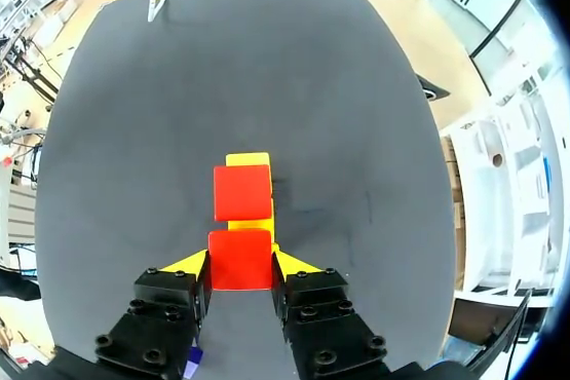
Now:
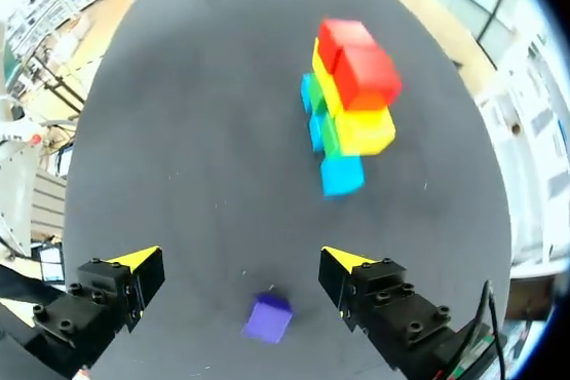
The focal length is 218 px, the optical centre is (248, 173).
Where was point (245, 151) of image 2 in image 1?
[173, 231]
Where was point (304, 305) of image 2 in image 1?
[219, 354]
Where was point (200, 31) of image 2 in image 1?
[148, 71]
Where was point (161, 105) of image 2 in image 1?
[105, 166]
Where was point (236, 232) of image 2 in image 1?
hidden
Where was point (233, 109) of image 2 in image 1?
[165, 184]
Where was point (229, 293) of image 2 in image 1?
hidden
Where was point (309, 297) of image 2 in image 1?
[222, 350]
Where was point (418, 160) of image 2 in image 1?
[348, 247]
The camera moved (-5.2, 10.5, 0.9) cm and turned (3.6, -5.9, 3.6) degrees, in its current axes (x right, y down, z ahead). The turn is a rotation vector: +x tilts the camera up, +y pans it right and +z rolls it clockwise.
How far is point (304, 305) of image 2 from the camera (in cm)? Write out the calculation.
Match in image 1: (219, 354)
Lens distortion: too large to triangulate
Depth ~ 16.5 cm
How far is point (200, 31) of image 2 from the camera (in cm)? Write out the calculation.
Match in image 1: (148, 71)
Lens distortion: too large to triangulate
Depth ~ 29.2 cm
